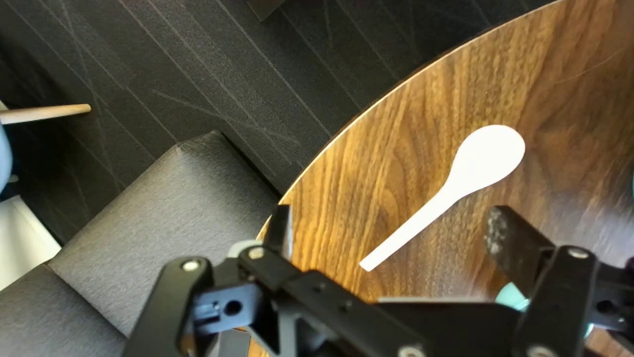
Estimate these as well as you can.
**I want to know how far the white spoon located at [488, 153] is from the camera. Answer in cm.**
Approx. 24.5 cm

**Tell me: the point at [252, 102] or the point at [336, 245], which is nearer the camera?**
The point at [336, 245]

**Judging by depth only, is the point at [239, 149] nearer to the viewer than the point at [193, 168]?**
No

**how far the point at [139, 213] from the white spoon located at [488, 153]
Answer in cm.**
Approx. 110.3 cm

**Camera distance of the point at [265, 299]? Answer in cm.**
Approx. 10.4 cm

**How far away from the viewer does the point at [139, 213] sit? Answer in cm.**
Approx. 111.6 cm

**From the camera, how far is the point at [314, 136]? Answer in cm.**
Approx. 137.5 cm

